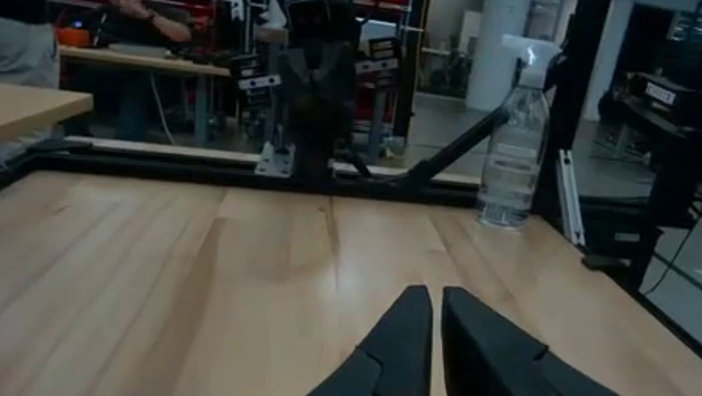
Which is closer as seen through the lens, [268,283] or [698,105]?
[268,283]

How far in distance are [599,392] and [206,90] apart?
3387mm

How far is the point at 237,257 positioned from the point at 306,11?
0.886 feet

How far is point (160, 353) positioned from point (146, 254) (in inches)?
6.43

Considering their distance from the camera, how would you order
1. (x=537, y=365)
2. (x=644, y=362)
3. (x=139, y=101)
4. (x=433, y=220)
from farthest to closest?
(x=139, y=101), (x=433, y=220), (x=644, y=362), (x=537, y=365)

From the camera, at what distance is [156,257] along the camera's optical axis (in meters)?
0.508

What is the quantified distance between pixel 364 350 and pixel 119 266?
465mm

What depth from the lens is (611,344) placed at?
1.428ft

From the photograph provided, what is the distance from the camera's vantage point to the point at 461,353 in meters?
0.080

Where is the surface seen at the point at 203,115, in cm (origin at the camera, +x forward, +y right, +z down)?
(328.7, -92.3, -51.8)

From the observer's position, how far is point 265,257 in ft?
1.746

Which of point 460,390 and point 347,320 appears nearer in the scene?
point 460,390

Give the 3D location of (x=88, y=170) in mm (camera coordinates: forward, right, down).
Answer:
(719, -356, -36)

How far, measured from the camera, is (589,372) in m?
0.393

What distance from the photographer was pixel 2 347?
0.358 m

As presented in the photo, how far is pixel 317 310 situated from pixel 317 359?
0.071 m

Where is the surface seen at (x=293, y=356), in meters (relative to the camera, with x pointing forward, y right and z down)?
(0.380, -0.044, 0.121)

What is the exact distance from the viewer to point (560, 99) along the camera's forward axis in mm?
703

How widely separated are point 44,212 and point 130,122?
2831 mm

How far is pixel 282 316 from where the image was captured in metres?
0.430

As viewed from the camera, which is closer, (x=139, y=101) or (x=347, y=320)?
(x=347, y=320)

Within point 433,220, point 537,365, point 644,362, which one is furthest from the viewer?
point 433,220

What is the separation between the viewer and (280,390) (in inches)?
13.52
